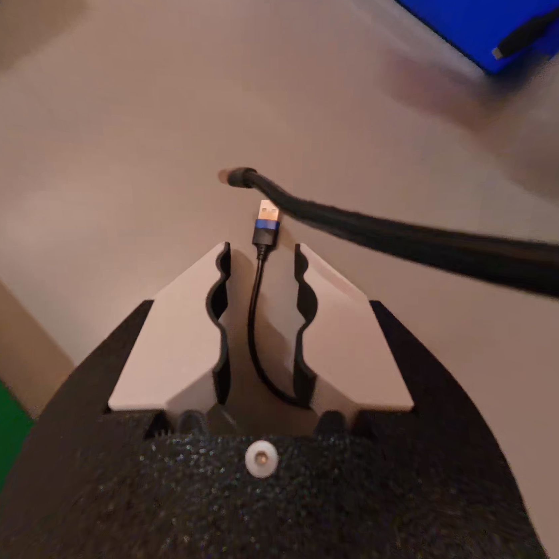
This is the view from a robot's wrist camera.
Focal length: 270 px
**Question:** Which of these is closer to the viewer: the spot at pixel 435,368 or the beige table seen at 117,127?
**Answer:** The spot at pixel 435,368, by the look of it.

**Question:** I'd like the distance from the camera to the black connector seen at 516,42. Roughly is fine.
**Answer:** I'd estimate 17 cm.

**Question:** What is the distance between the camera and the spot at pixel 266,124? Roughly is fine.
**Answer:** Approximately 18 cm.

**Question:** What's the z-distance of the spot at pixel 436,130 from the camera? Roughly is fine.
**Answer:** Maybe 19 cm.

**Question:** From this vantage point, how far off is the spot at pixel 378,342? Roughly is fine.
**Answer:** About 8 cm.

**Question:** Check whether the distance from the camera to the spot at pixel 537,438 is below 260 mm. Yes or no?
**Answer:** yes

